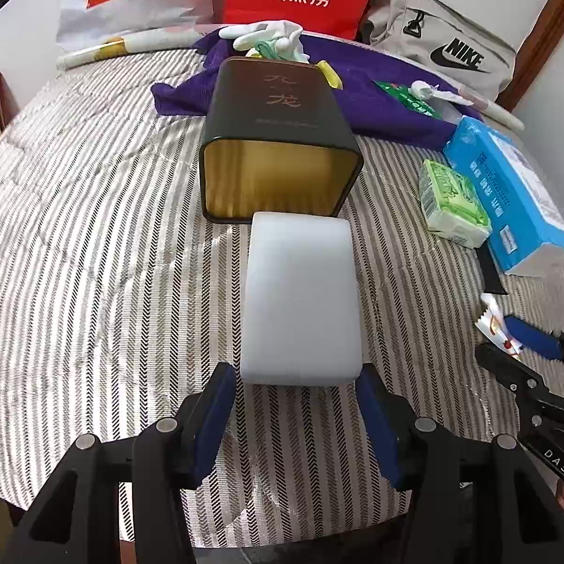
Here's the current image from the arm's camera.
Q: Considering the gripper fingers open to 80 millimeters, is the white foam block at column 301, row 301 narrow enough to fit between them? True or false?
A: True.
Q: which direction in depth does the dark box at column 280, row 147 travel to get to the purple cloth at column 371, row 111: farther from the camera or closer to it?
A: Farther.
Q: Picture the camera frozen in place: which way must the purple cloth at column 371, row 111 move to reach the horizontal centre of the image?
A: Left.
